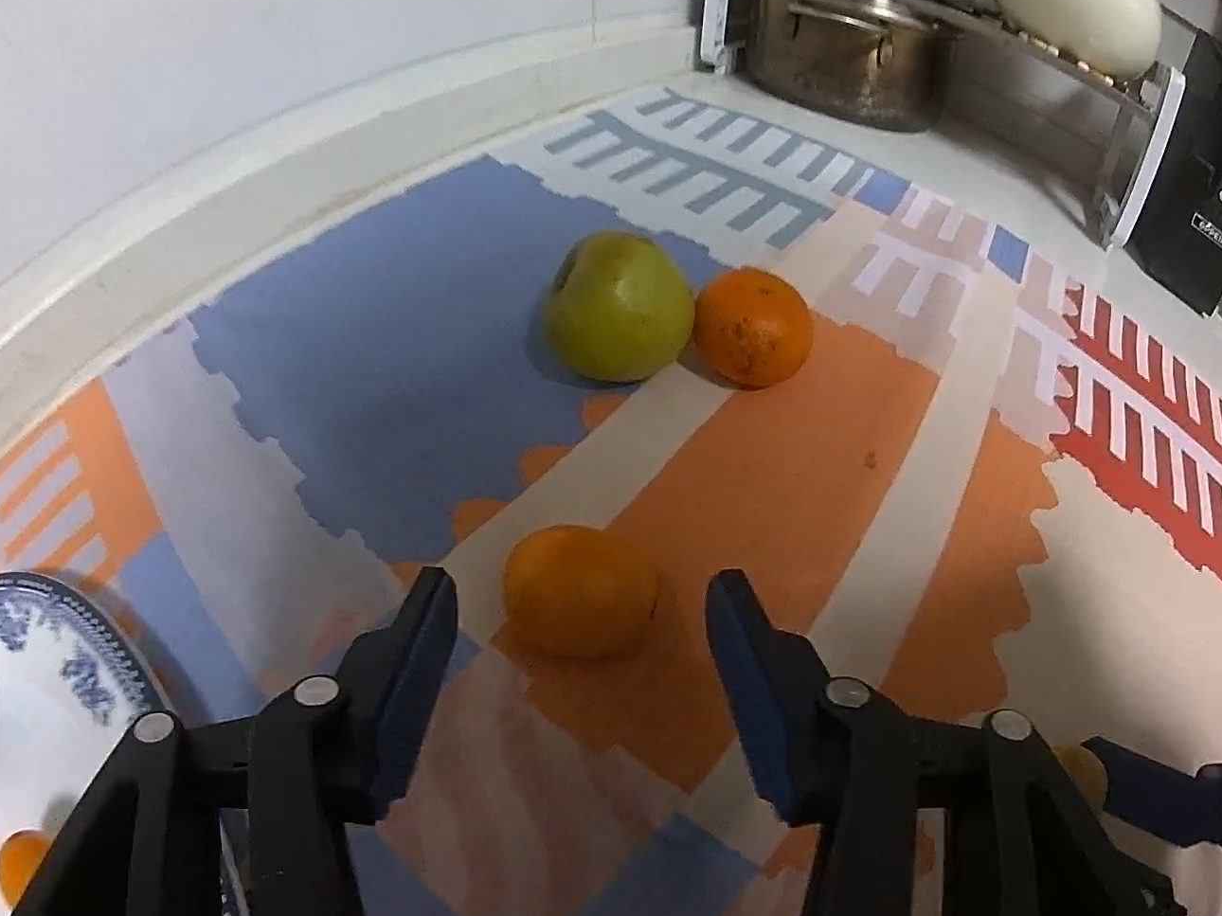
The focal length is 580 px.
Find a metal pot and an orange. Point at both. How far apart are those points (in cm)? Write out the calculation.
Metal pot: pixel (849, 51), depth ≈ 34.2 cm
Orange: pixel (581, 591), depth ≈ 12.1 cm
Difference across the image ≈ 38.7 cm
Depth difference = 34.2 - 12.1 = 22.1 cm
Total distance = sqrt(difference across the image^2 + depth difference^2) = sqrt(38.7^2 + 22.1^2) = 44.6 cm
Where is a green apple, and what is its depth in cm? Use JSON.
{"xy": [619, 307], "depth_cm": 16.4}
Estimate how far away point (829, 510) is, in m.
0.160
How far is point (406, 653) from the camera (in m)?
0.085
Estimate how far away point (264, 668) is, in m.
0.128
